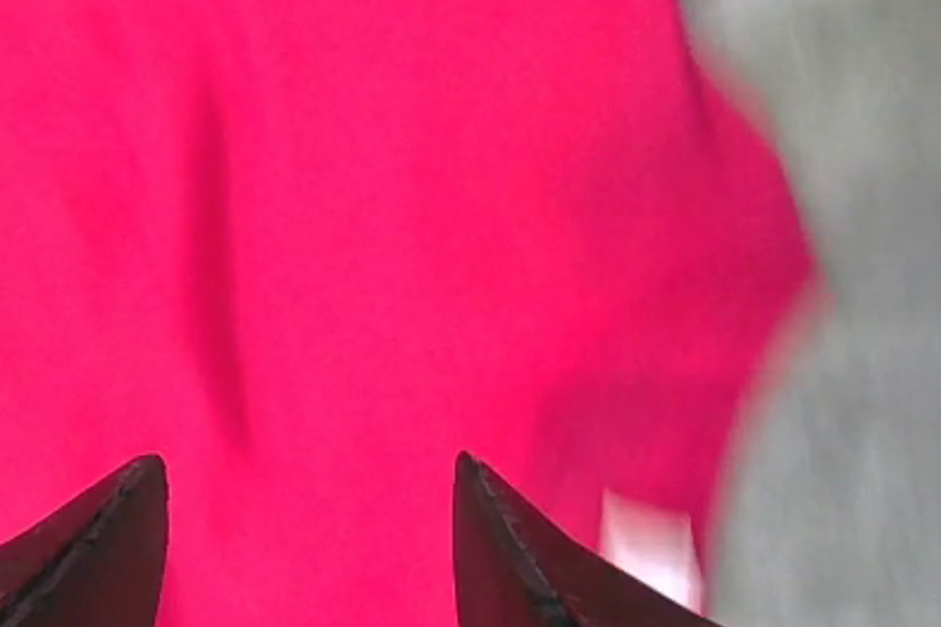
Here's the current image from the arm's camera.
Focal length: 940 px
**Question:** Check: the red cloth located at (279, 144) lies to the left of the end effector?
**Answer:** yes

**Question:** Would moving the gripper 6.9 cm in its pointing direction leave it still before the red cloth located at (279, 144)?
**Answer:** yes

